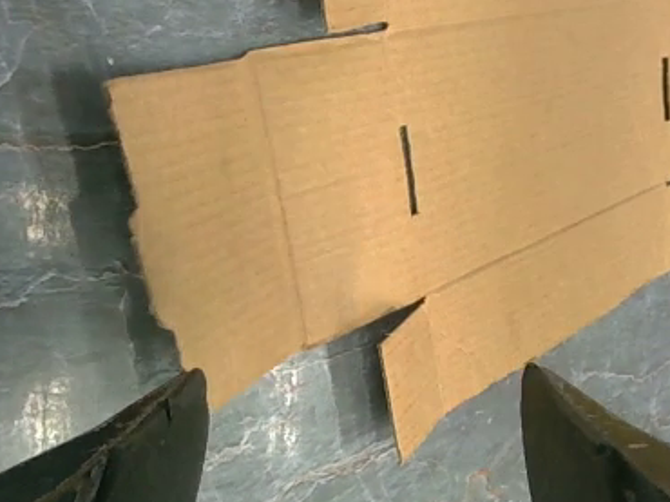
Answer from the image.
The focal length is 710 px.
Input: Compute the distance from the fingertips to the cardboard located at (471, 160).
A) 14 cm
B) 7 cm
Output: A) 14 cm
